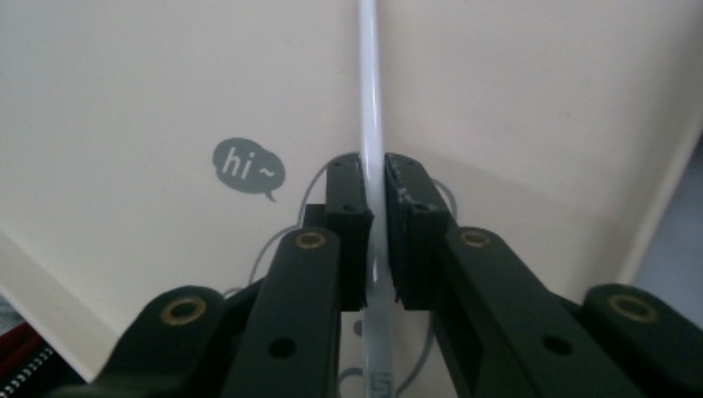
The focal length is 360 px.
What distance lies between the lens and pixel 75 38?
17.8cm

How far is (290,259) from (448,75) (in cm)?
7.8

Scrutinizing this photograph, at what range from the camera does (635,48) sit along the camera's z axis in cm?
9.6

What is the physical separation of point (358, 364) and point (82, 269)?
0.395 ft

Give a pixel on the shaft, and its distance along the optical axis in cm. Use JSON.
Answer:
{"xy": [370, 100], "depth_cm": 11.3}

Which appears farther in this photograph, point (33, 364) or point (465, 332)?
point (33, 364)

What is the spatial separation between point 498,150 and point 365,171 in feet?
0.13

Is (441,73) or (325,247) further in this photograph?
(441,73)

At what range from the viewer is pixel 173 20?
158mm

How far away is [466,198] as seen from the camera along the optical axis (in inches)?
4.03

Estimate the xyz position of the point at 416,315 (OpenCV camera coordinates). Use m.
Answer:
(0.017, 0.029, 0.090)

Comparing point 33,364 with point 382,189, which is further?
point 33,364

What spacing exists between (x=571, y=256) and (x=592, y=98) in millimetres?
43

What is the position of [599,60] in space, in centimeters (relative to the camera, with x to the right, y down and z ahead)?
(6.9, -3.8, 9.9)

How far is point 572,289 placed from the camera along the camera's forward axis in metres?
0.09

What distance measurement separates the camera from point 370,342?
0.289ft

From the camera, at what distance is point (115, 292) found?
135 mm

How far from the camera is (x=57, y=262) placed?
14.7cm
